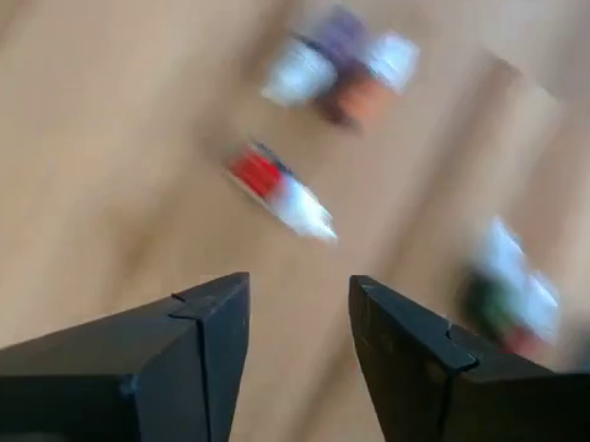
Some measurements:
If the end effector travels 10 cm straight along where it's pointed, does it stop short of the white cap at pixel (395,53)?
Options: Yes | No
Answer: No
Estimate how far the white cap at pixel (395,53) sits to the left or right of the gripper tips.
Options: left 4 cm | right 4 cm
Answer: right 4 cm
